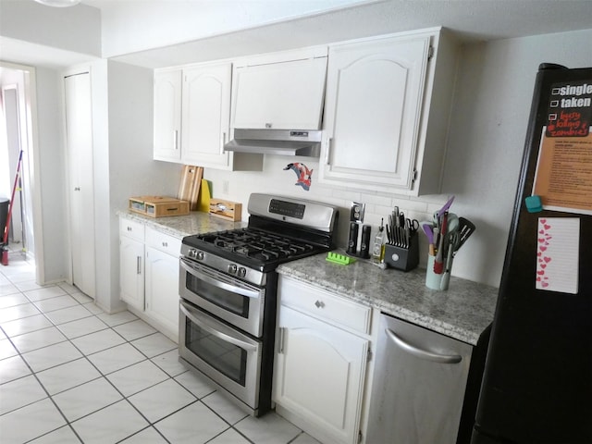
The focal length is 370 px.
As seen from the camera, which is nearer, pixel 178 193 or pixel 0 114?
pixel 178 193

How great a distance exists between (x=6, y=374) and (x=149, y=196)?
161 cm

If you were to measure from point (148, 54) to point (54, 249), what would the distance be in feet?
7.64

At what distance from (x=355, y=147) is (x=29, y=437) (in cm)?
222

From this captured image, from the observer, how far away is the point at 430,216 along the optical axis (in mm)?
2059

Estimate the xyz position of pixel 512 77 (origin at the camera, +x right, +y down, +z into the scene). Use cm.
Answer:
(104, -69, 178)

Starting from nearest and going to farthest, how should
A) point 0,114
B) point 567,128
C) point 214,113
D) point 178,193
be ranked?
1. point 567,128
2. point 214,113
3. point 178,193
4. point 0,114

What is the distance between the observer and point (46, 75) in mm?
3441

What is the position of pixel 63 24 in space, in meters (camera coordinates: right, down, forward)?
(-1.69, -1.44, 2.71)

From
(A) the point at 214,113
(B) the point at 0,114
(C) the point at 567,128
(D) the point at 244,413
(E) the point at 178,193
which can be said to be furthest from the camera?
(B) the point at 0,114

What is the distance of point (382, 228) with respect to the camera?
2107 mm

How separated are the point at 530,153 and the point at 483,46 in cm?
102

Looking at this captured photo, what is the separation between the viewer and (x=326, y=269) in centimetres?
193

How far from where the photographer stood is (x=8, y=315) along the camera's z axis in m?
3.11

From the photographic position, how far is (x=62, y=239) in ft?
12.6

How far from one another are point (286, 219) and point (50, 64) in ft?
8.57

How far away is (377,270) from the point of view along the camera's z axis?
1980 millimetres

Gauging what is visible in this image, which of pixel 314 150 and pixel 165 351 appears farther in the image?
pixel 165 351

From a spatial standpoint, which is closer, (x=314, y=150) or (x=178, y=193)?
(x=314, y=150)

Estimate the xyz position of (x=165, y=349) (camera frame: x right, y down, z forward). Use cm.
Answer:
(-97, 94, 276)

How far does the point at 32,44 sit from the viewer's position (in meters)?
2.62

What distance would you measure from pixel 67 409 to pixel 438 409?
1.97 meters

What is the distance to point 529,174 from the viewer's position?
43.5 inches
